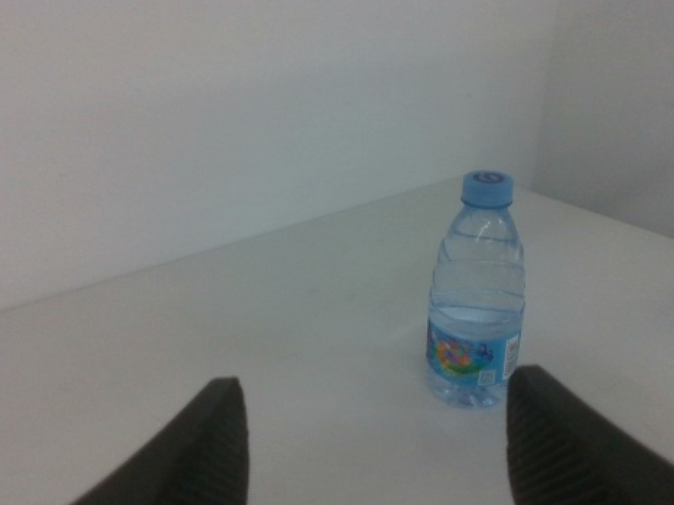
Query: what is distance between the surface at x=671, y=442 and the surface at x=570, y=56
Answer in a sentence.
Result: The direct distance between the surface at x=671, y=442 and the surface at x=570, y=56 works out to 25.4 inches.
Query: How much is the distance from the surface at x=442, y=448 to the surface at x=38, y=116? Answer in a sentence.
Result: The Euclidean distance from the surface at x=442, y=448 to the surface at x=38, y=116 measures 16.5 inches.
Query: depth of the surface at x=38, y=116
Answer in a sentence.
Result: Measured from the camera, the surface at x=38, y=116 is 21.8 inches away.
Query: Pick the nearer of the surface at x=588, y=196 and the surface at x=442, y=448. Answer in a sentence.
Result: Looking at the surface at x=588, y=196 and the surface at x=442, y=448, what sits nearer the lens is the surface at x=442, y=448.
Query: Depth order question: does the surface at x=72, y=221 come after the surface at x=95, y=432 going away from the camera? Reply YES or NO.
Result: YES
